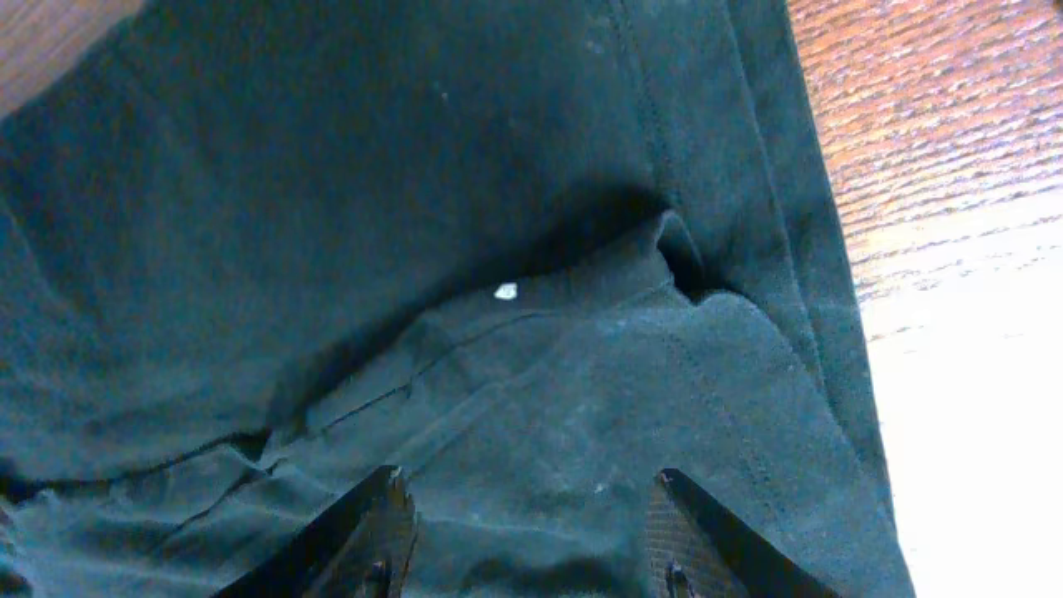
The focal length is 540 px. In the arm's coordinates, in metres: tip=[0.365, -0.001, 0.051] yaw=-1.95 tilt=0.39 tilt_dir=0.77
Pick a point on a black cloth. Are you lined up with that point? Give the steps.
Black cloth: pixel (296, 166)
Where the gripper would land: (601, 372)
Error right in the picture ≈ -0.100 m
Error up in the picture ≈ 0.053 m
Picture right, in the arm's axes = (cos(yaw), sin(yaw)) = (cos(-1.95), sin(-1.95)) = (-0.370, -0.929)
Picture up, in the arm's axes = (-sin(yaw), cos(yaw)) = (0.929, -0.370)
Move = error right × picture right + error up × picture up = -0.100 × (-0.370, -0.929) + 0.053 × (0.929, -0.370) = (0.086, 0.073) m
Goal = tip + move = (0.365, -0.001) + (0.086, 0.073) = (0.451, 0.072) m
Length of the move = √(0.086² + 0.073²) = 0.113 m
Lined up (within 0.02 m)? 0.113 ≥ 0.02, so no
